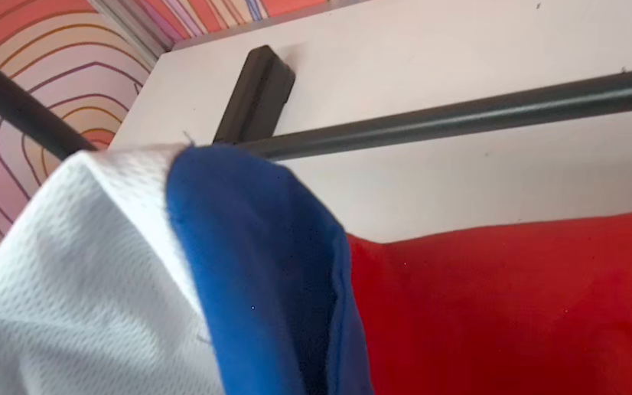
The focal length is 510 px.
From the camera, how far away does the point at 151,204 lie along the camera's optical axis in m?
0.10

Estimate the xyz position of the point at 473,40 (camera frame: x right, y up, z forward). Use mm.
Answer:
(118, 108, 410)

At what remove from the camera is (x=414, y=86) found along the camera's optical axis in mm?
420

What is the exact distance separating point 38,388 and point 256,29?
559 millimetres

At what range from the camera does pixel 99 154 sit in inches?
4.26

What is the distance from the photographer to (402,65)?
0.44m

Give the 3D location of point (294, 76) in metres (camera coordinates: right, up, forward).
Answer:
(-0.023, 0.108, 0.523)

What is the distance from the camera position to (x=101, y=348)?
124 millimetres

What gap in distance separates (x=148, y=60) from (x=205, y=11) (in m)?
0.14

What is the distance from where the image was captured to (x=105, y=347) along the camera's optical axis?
0.12 meters

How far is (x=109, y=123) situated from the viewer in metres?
0.77

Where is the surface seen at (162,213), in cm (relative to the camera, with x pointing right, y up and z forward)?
(-3.0, -0.3, 9.8)

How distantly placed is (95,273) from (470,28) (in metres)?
0.37

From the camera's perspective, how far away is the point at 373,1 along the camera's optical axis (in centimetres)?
52.1

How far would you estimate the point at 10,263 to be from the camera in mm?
114

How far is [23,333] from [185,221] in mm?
59
